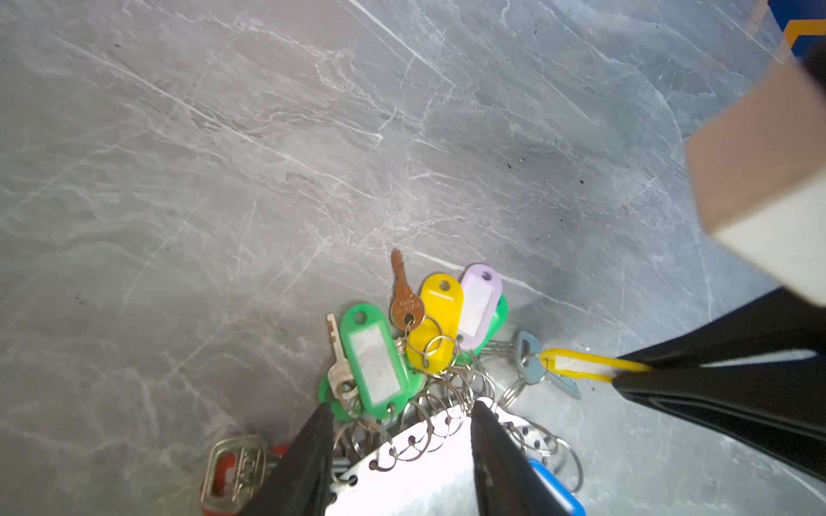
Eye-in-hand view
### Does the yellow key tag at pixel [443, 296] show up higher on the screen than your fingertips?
yes

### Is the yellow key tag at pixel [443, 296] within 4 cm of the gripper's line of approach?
yes

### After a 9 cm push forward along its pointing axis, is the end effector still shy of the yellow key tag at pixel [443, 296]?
no

